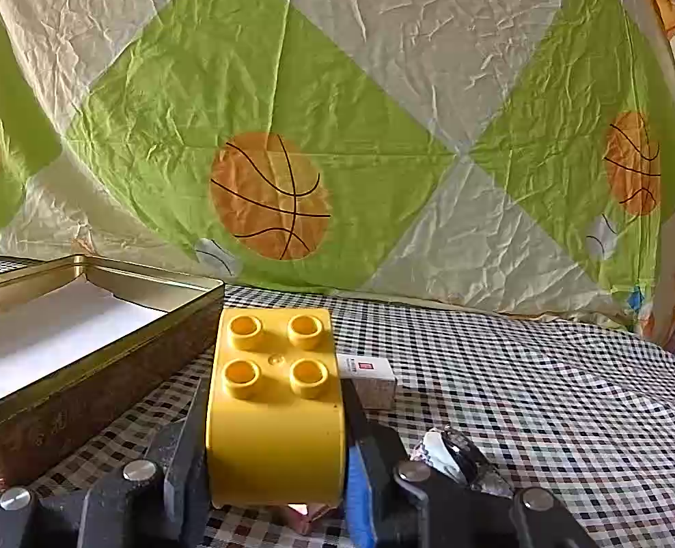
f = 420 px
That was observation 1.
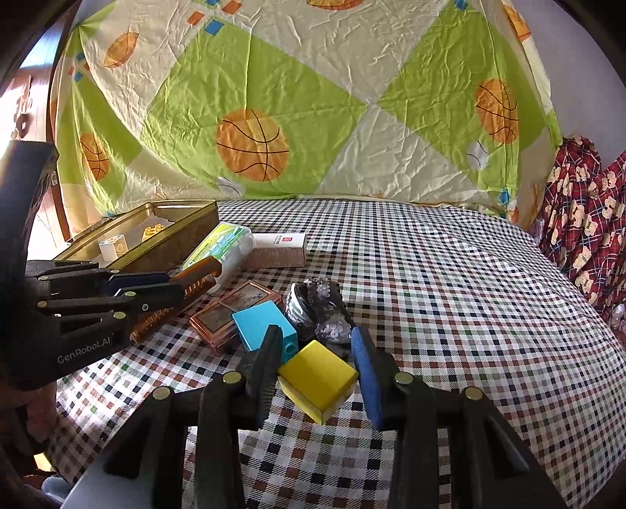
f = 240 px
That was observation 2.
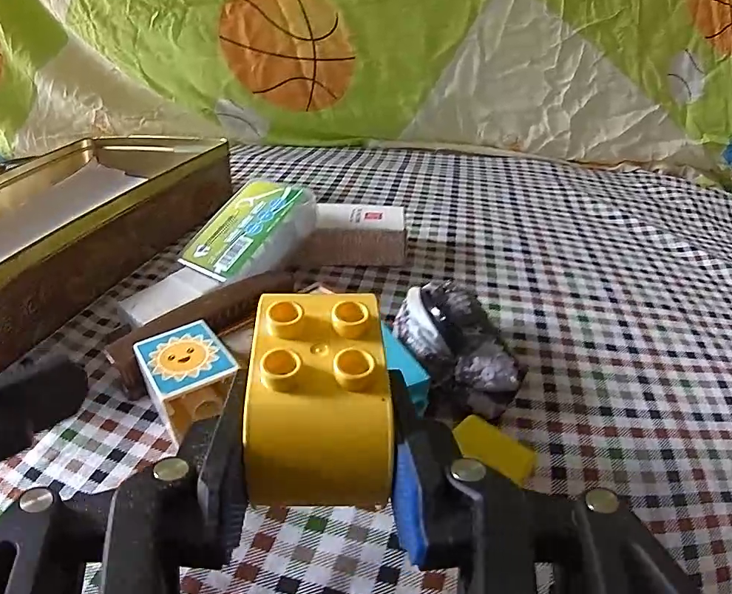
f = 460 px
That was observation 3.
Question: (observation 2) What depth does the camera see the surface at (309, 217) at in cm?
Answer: Looks like 41.5cm.

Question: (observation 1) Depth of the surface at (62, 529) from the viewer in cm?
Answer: Somewhere near 5.5cm.

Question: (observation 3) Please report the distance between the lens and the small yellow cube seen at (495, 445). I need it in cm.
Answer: The depth is 13.2cm.

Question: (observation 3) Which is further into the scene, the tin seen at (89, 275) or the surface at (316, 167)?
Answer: The surface at (316, 167) lies farther out.

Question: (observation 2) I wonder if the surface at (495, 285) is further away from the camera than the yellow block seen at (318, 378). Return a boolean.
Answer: true

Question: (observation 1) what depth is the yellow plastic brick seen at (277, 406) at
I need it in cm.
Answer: Depth: 9.0cm.

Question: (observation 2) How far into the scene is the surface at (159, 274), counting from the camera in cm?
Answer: Maybe 16.0cm.

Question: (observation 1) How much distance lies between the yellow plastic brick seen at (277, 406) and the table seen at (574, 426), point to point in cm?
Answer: Approximately 30.4cm.

